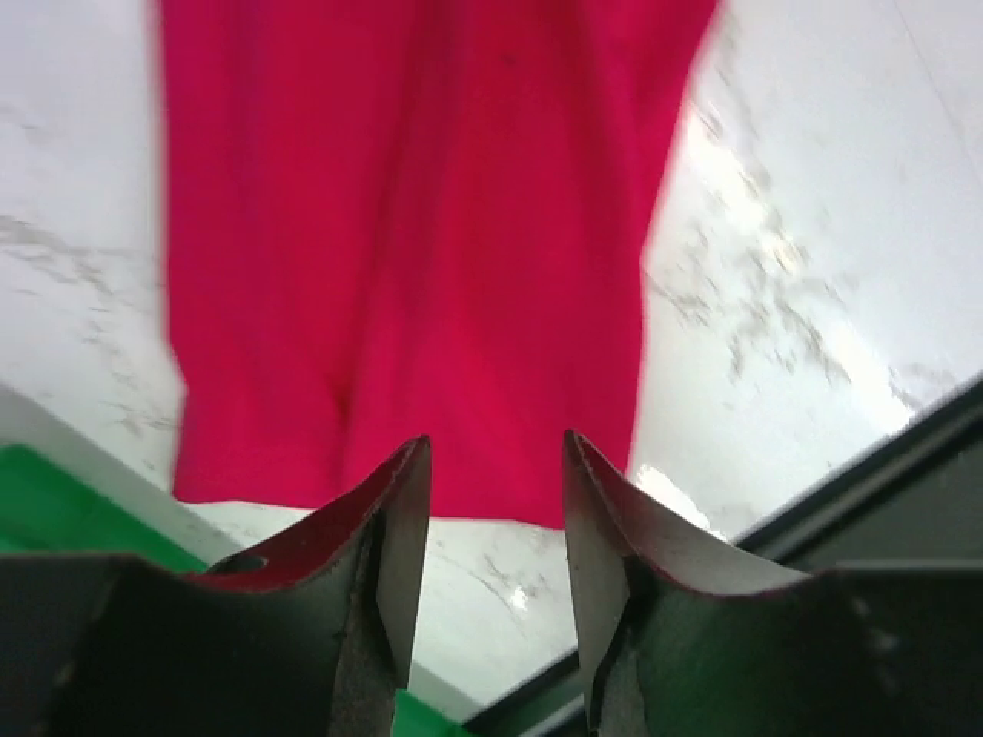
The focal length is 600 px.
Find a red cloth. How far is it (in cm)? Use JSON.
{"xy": [415, 183], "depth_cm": 24.4}
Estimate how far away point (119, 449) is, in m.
0.291
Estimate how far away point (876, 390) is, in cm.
31.1
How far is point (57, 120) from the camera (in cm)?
22.9
